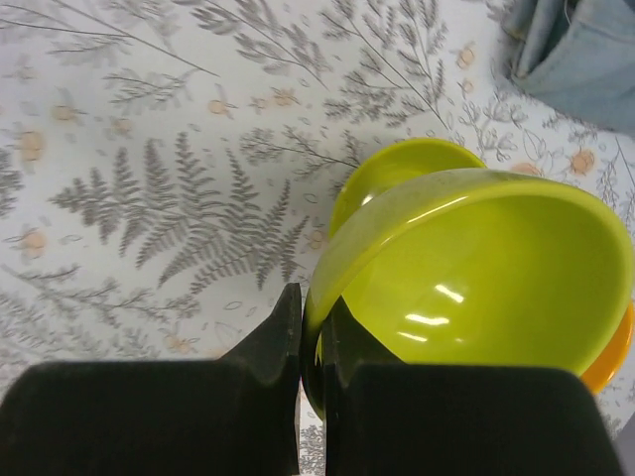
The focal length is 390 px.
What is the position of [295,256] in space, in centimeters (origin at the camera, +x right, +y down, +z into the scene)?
(-1.6, 1.0, 27.3)

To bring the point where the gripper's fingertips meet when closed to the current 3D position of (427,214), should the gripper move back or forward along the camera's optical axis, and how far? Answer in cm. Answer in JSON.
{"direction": "back", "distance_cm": 5.1}

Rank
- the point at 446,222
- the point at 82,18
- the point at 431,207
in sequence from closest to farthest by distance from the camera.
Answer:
the point at 431,207 → the point at 446,222 → the point at 82,18

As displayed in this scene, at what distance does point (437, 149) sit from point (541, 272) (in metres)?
0.095

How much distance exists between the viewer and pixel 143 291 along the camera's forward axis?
10.12 inches

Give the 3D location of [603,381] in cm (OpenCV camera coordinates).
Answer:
(20.5, 10.0, 27.6)

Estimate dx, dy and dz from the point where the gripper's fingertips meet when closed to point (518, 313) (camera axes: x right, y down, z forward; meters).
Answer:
(0.088, 0.012, 0.017)

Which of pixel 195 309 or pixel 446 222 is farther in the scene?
pixel 195 309

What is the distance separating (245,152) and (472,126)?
0.162 meters

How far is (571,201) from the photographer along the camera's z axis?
112mm

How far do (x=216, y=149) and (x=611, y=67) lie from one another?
0.843 feet

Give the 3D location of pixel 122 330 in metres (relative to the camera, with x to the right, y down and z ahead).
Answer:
(-0.131, 0.059, 0.260)

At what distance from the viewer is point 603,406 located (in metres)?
0.365

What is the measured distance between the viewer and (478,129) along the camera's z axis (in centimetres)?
27.9

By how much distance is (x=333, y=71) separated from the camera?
250mm

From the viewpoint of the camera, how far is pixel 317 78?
0.249 metres

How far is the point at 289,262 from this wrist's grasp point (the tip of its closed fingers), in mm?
125

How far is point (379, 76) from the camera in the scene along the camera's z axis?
25.7cm

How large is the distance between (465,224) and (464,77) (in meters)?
0.159

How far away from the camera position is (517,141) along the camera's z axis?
0.287 m

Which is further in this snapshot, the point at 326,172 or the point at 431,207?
the point at 326,172

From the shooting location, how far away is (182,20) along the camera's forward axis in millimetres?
227

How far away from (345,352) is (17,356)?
267 millimetres

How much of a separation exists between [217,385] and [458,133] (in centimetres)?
28.2

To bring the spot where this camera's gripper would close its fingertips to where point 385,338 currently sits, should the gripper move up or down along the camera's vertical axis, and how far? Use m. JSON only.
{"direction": "down", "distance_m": 0.024}

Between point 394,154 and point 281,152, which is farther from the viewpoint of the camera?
point 281,152

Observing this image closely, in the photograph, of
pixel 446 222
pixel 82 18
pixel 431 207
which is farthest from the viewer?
pixel 82 18
